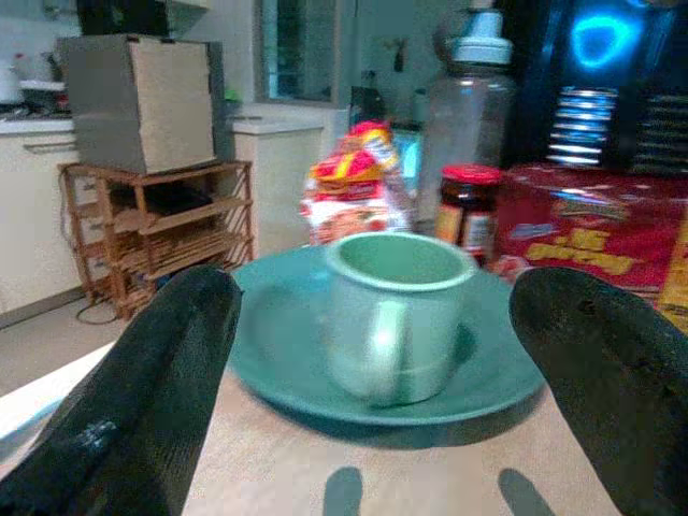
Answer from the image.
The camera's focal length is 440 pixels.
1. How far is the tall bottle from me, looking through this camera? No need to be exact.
435 mm.
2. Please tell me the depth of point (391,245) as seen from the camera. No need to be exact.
275 mm.
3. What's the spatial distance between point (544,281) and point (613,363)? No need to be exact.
23 mm.
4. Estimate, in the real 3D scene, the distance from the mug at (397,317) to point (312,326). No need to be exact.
114 mm.
